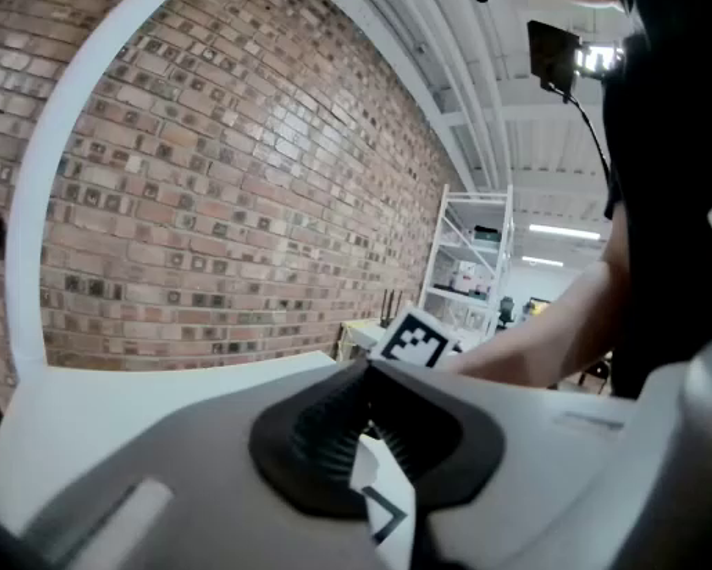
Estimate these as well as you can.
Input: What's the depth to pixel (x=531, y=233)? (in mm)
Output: I'd estimate 3317 millimeters.
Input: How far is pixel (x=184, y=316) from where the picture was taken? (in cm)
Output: It's about 59.6 centimeters away.
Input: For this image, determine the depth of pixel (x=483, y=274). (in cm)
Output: I'd estimate 216.8 centimeters.
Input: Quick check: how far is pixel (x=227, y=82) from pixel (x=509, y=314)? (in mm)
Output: 6285 millimeters
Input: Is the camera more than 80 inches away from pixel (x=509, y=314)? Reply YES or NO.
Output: YES.
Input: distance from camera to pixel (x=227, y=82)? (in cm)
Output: The depth is 44.7 centimeters.
